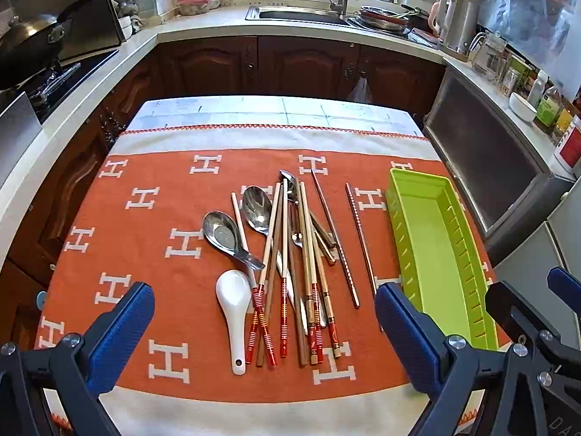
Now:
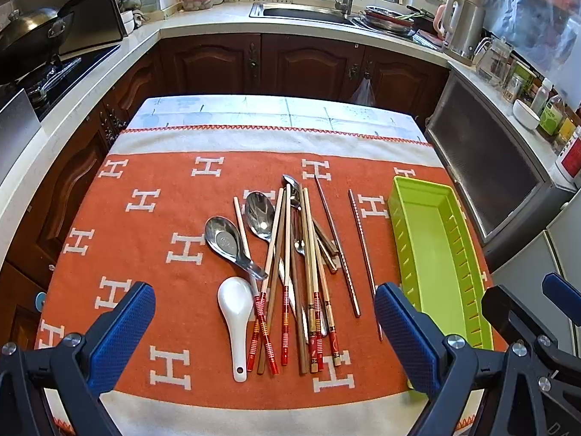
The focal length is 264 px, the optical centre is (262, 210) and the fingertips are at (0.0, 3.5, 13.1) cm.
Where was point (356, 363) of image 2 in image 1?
[356, 355]
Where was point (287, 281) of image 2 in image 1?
[285, 273]
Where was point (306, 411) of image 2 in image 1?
[307, 404]
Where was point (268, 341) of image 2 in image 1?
[266, 332]
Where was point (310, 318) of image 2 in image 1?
[308, 310]
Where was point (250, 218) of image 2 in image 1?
[247, 211]
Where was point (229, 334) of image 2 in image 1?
[227, 326]
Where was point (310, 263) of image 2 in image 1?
[307, 255]
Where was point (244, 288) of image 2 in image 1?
[242, 280]
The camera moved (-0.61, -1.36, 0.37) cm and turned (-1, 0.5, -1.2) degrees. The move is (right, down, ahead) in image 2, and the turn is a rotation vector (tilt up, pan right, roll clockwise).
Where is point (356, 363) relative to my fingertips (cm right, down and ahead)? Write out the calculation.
Match in image 1: (356, 355)
Lens distortion: too large to triangulate
Depth: about 24.2 cm
Right of the camera: about 10.4 cm
Down from the camera: about 16.9 cm
From the fingertips = (right, down, depth) - fingertips = (10.4, 16.9, 24.2) - (0.0, 3.5, 13.1) = (10.4, 13.4, 11.1) cm
Would closing now pinch that exact spot? no
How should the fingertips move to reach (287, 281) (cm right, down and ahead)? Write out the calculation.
Match in image 1: (285, 273)
Lens distortion: too large to triangulate
Depth: about 29.4 cm
Right of the camera: about 2.9 cm
Down from the camera: about 8.1 cm
From the fingertips = (right, down, depth) - fingertips = (2.9, 8.1, 29.4) - (0.0, 3.5, 13.1) = (2.9, 4.6, 16.3) cm
Would closing now pinch that exact spot? no
